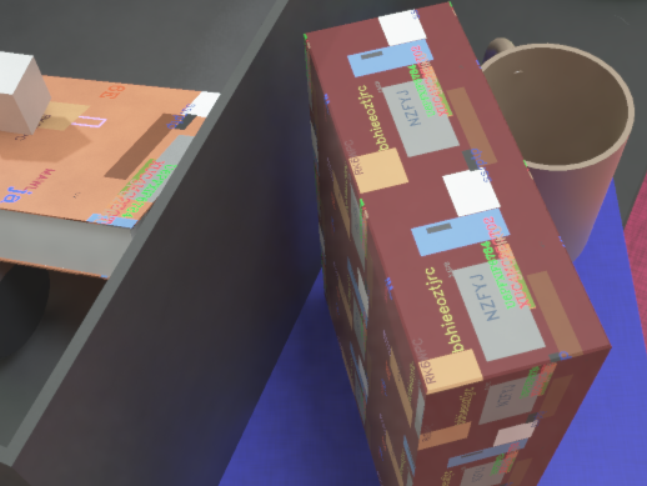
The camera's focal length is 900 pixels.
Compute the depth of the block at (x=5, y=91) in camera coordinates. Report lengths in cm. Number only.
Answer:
46.7
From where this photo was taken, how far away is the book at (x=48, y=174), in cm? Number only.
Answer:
45.7
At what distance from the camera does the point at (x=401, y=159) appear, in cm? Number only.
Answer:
31.8
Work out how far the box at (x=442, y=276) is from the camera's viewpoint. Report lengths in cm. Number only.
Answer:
29.2
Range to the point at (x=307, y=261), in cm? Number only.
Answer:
50.6
